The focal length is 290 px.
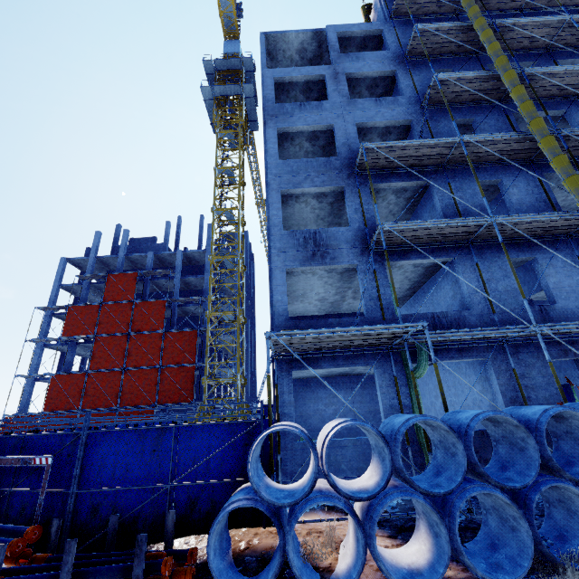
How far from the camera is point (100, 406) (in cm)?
3047

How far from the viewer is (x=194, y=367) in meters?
31.8

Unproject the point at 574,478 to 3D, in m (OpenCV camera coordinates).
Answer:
(4.68, 3.10, 4.76)

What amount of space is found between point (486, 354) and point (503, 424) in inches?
216

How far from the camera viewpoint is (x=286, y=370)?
397 inches

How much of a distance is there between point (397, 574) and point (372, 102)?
18.1m

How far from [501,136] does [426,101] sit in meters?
3.92

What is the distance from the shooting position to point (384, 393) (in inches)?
384

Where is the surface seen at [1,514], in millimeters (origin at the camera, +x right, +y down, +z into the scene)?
(-6524, 5090, 6555)

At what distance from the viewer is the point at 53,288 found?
3800cm

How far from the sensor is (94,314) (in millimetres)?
34438

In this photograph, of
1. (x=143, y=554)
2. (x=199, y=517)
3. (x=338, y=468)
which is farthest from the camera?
(x=338, y=468)

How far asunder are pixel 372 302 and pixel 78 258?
43.7 metres

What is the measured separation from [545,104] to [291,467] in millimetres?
20861

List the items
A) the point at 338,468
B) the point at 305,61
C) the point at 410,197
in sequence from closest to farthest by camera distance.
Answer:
1. the point at 338,468
2. the point at 410,197
3. the point at 305,61

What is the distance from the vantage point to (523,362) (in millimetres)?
10039

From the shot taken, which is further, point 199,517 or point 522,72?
point 522,72

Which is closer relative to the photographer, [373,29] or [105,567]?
[105,567]

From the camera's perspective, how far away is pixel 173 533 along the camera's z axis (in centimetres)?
524

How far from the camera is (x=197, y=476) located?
242 inches

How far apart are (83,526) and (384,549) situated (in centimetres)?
588

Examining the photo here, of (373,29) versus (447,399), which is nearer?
(447,399)

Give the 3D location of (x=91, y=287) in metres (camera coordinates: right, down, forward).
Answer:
(-26.80, -0.31, 39.25)
